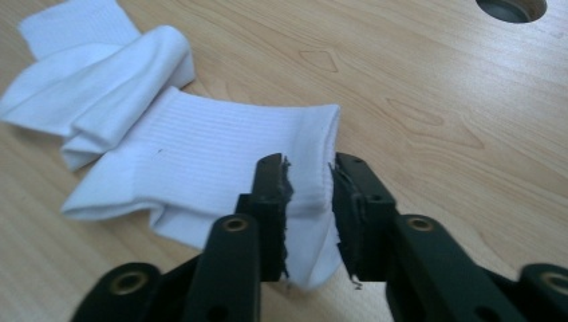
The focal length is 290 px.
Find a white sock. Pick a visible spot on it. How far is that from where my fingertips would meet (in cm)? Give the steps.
Where the fingertips would meet: pixel (306, 183), depth ≈ 11.2 cm
White sock: pixel (176, 171), depth ≈ 15.6 cm
Ahead = object depth - fingertip depth = 15.6 - 11.2 = 4.4 cm
Right of the fingertips ≈ -6.6 cm
Down from the fingertips ≈ -0.3 cm
Total distance = sqrt(ahead^2 + right^2 + down^2) = sqrt(4.4^2 + (-6.6)^2 + (-0.3)^2) = 7.9 cm
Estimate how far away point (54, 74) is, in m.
0.18
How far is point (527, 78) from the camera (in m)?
0.19
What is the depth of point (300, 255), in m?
0.11
